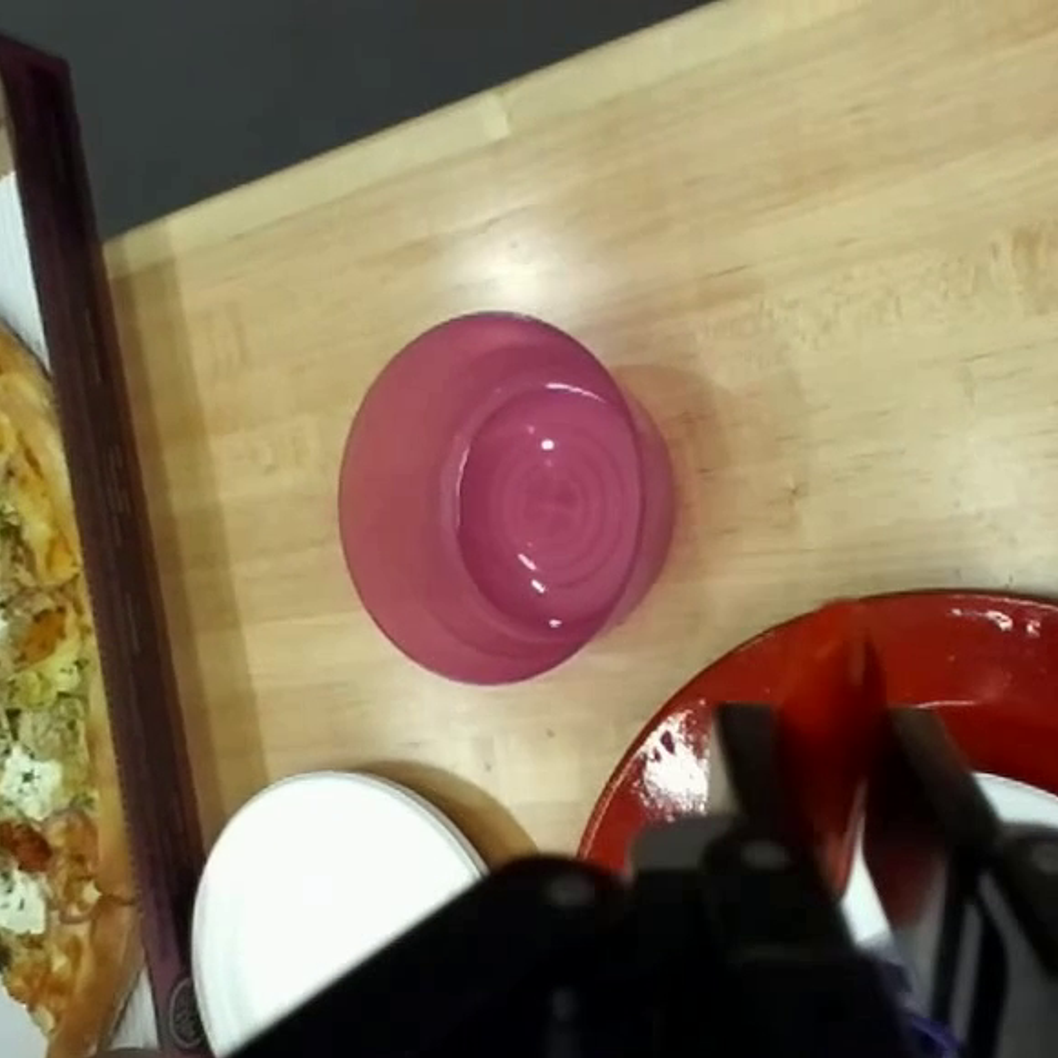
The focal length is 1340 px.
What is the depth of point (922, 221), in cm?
39.7
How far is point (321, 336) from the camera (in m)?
0.52
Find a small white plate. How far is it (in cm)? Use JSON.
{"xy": [340, 860], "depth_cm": 51.7}
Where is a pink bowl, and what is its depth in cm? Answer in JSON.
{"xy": [509, 486], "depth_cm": 47.0}
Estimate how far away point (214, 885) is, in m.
0.54
